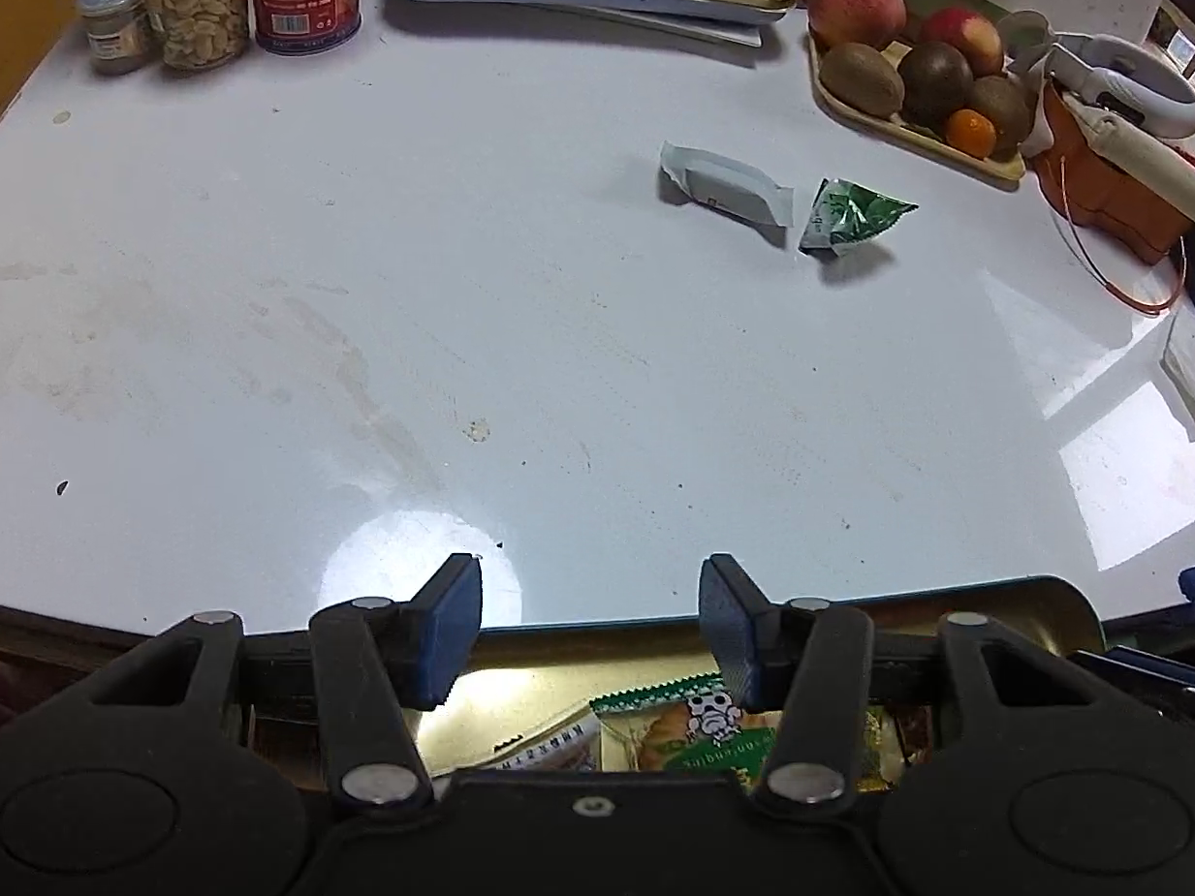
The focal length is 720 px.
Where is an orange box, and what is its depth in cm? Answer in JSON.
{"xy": [1112, 198], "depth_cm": 46.3}
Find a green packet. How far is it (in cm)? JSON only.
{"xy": [851, 218], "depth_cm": 37.3}
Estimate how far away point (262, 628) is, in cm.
24.3
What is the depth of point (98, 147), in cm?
34.2
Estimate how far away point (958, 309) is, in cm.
40.0
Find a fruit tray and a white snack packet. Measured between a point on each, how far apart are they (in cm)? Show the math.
Fruit tray: at (921, 140), depth ~ 46.8 cm
White snack packet: at (724, 191), depth ~ 38.3 cm
Difference in the image plane ~ 18.4 cm
Depth difference = 46.8 - 38.3 = 8.5 cm
Distance = sqrt(difference in the image plane**2 + depth difference**2) = sqrt(18.4**2 + 8.5**2) = 20.3 cm
